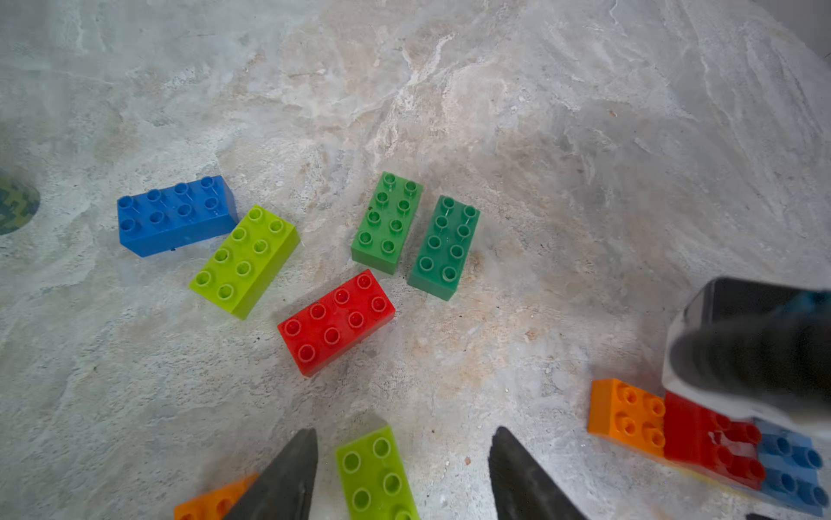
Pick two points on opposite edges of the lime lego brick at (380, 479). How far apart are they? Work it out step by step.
Physical size ~ 3.0 cm
Endpoints: (343, 491), (405, 472)
Apparent size = sqrt((405 - 343)**2 + (491 - 472)**2) = 65 px
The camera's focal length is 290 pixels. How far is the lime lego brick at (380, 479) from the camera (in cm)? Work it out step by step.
Distance = focal length * physical size / apparent size = 290 * 3.0 / 65 = 13.4 cm
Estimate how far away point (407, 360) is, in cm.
18.2
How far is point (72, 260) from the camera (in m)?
0.186
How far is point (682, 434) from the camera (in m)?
0.155
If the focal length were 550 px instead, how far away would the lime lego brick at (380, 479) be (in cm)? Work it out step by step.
Distance = focal length * physical size / apparent size = 550 * 3.0 / 65 = 25.4 cm
